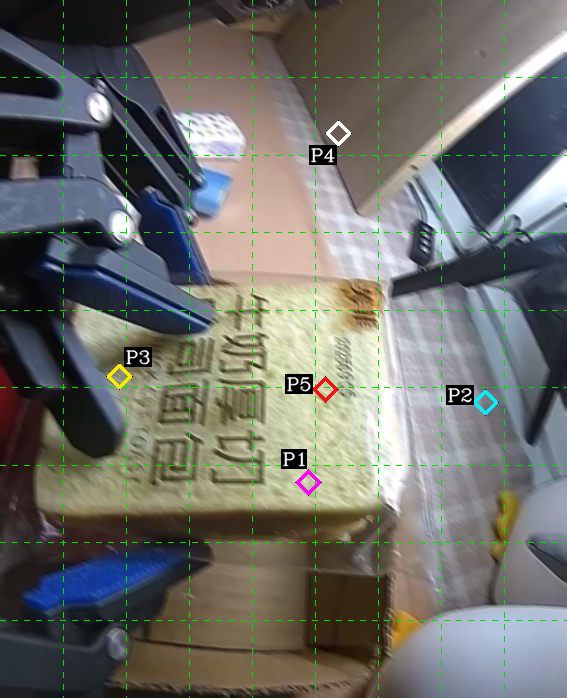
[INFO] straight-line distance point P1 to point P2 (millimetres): 264
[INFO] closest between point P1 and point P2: point P1
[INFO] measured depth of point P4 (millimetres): 428
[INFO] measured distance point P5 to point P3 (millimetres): 57
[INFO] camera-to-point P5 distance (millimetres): 112
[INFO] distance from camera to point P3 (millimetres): 114
